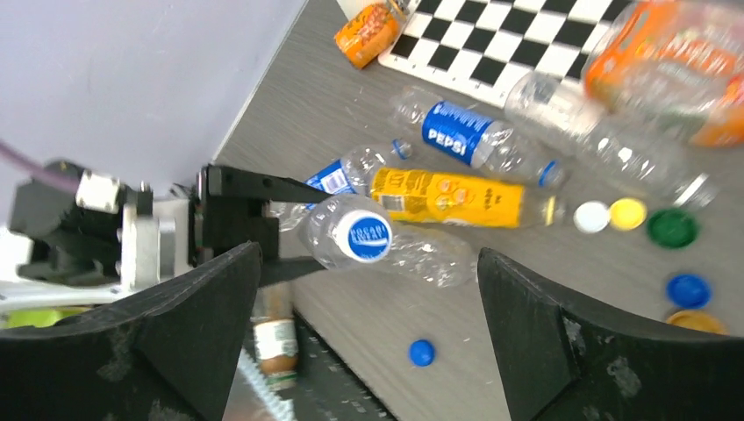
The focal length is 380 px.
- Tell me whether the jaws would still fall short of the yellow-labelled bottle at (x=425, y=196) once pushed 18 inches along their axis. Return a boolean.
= False
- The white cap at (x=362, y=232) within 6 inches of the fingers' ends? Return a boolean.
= True
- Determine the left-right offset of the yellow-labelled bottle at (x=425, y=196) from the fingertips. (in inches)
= right by 2.3
